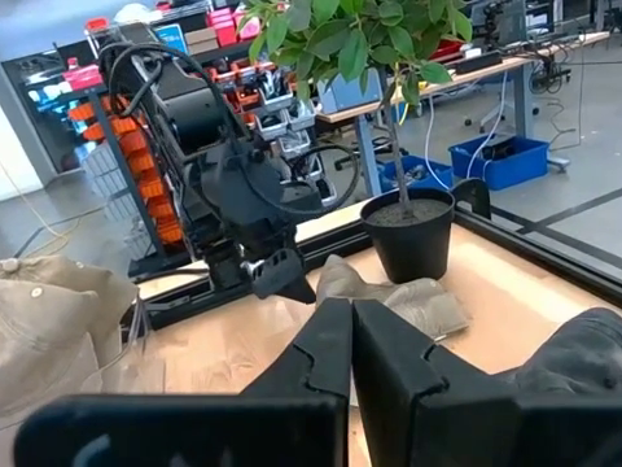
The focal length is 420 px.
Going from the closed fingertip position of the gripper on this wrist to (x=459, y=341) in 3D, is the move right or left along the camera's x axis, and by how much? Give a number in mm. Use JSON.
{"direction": "right", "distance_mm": 148}

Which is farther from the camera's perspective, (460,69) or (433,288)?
(460,69)

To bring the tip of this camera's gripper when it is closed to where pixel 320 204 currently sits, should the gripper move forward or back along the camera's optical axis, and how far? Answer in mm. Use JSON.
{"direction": "forward", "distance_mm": 352}

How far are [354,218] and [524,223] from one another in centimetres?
180.1

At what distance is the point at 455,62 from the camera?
2461mm

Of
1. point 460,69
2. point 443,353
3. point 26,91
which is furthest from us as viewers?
point 26,91

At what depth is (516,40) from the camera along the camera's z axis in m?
2.84

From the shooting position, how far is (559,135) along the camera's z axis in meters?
3.22

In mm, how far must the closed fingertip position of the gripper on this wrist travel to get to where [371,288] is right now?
422

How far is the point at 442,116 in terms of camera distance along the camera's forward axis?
415.6 cm

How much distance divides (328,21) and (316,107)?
2.00 meters

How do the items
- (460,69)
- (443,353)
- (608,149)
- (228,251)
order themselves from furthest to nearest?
(608,149) > (460,69) > (228,251) > (443,353)

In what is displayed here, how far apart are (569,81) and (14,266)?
5342mm

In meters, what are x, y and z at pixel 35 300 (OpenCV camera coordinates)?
(-0.249, 0.060, 0.373)

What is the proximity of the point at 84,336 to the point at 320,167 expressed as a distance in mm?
1996

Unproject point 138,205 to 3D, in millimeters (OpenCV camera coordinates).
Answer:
(-1063, -171, 2557)

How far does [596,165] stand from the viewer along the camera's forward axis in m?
2.62

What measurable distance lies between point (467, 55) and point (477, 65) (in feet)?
0.35

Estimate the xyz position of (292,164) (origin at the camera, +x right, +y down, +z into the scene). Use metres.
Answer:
(-0.102, -0.371, 2.253)

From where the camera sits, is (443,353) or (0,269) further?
(0,269)

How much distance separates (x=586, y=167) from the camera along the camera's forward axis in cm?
262.4

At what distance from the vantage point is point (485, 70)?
2345 mm

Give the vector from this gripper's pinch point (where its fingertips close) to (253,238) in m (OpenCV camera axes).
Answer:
(-0.065, -0.015, 0.295)

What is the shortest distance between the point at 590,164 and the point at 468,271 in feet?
8.79

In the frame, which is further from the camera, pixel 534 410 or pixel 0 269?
pixel 0 269

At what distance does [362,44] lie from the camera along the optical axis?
1.249 ft

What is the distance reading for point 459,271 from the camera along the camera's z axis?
1.827ft
